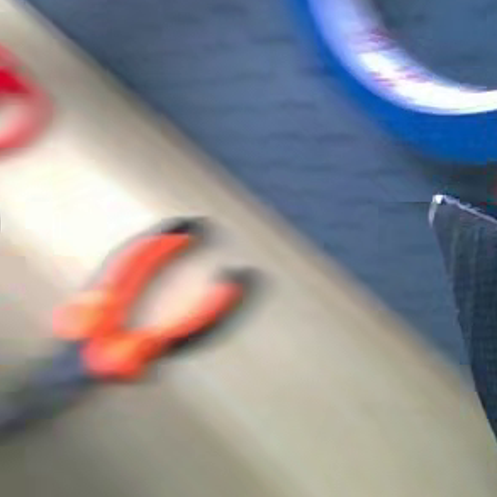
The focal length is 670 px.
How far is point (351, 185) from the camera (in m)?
0.33
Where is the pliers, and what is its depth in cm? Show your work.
Position in the image: (102, 351)
Edges: (79, 294), (132, 381)
Apparent size = sqrt((132 - 79)^2 + (381 - 294)^2) = 102 px
Physical size ≈ 5.0 cm
Depth = focal length * physical size / apparent size = 670 * 5.0 / 102 = 32.8 cm
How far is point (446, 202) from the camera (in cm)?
10.1
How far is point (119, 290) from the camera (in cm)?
33.8
